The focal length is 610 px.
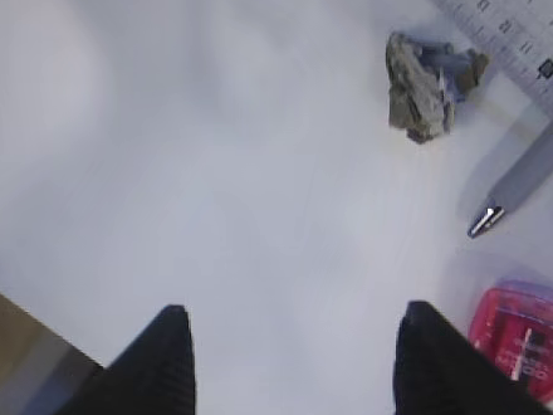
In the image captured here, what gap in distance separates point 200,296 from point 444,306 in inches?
4.04

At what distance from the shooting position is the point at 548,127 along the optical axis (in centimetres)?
21.2

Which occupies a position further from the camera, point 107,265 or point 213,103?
point 107,265

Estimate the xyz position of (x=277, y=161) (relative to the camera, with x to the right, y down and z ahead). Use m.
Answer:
(0.000, -0.018, 0.245)

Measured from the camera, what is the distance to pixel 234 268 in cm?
26.2

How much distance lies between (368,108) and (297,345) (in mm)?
104

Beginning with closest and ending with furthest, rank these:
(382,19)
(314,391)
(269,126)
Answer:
(382,19) < (269,126) < (314,391)

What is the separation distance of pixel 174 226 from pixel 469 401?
7.70 inches

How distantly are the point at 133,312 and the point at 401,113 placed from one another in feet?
0.49

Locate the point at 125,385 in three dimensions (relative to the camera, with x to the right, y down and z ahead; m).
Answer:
(-0.021, 0.025, 0.088)

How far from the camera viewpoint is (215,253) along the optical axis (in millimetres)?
262

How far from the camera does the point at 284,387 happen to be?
270 mm

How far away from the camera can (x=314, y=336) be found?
0.853 ft

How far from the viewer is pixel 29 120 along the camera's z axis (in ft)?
0.88

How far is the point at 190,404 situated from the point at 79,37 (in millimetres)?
185

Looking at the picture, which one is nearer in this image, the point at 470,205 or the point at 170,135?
the point at 470,205

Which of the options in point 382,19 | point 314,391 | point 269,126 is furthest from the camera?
point 314,391

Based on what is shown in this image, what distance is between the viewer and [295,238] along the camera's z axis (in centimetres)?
25.1

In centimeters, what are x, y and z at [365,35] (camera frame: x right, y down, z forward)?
(3.3, -6.3, 22.4)

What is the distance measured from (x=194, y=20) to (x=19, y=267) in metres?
0.14

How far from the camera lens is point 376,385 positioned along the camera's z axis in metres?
0.26

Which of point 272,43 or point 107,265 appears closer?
point 272,43

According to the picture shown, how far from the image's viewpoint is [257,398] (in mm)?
275
